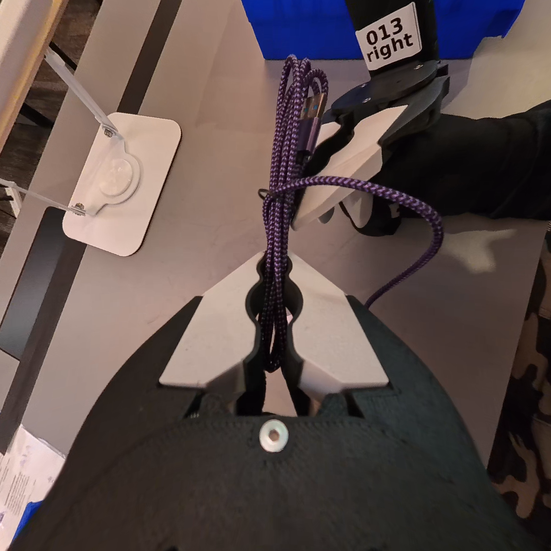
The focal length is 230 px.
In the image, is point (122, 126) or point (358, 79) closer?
point (358, 79)

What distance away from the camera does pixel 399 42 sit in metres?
0.16

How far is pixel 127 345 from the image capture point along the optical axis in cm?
33.2

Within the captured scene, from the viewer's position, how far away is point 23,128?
156.2 centimetres

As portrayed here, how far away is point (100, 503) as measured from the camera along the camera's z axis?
4.1 centimetres

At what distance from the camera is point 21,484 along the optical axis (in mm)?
339

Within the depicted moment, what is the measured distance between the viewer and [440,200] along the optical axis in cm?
21.3

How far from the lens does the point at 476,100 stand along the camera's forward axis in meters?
0.27

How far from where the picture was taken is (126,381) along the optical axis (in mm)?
64

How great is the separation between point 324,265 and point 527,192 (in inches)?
7.61

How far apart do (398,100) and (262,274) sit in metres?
0.15

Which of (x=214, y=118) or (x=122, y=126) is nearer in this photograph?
(x=214, y=118)

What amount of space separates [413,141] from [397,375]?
0.18m

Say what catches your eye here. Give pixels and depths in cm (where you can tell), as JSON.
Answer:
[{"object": "bundled purple cable", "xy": [278, 167]}, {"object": "grey counter", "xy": [208, 208], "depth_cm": 33.2}]

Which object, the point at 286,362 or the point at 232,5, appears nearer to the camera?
the point at 286,362

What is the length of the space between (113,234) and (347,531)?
431 mm

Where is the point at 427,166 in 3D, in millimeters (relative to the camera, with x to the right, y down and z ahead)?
(119, -86, 181)

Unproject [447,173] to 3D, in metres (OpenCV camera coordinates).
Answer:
(0.144, -0.085, 0.193)
